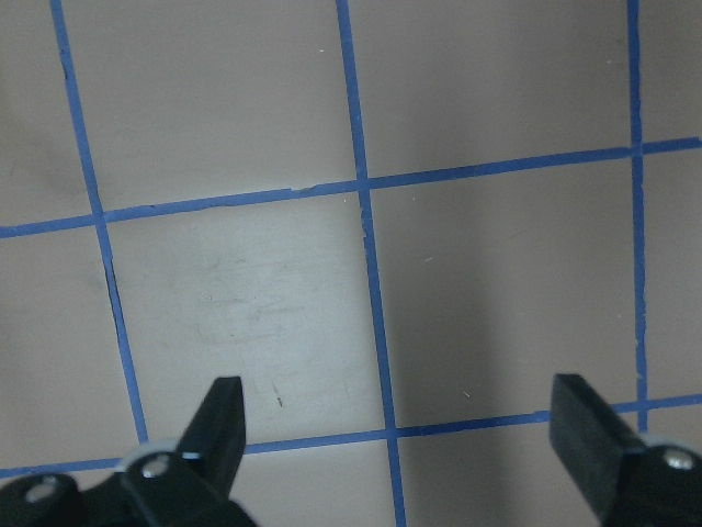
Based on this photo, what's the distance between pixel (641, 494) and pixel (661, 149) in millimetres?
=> Around 441 millimetres
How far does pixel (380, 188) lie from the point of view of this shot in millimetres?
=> Around 453 millimetres
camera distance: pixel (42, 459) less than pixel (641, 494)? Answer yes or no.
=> No
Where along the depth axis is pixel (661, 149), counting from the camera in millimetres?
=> Around 446 millimetres
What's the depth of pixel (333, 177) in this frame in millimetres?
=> Around 451 millimetres
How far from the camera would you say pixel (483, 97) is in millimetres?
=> Around 439 millimetres
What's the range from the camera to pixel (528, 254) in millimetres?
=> Around 462 millimetres
